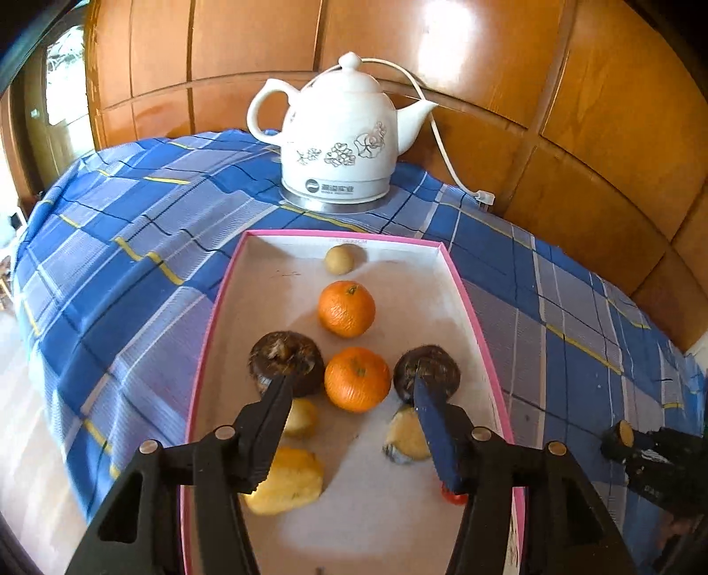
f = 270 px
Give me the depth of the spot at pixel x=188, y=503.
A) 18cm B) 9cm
B)
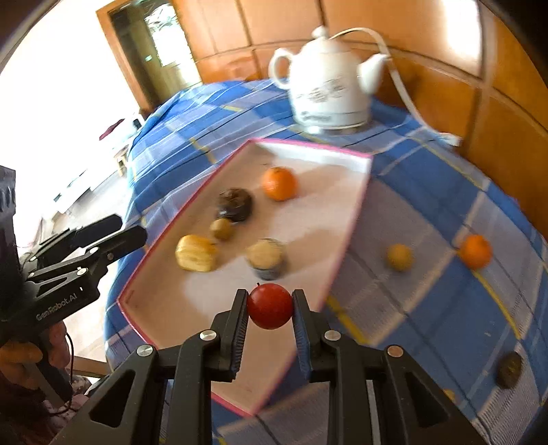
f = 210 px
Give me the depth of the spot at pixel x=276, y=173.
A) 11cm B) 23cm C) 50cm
B)
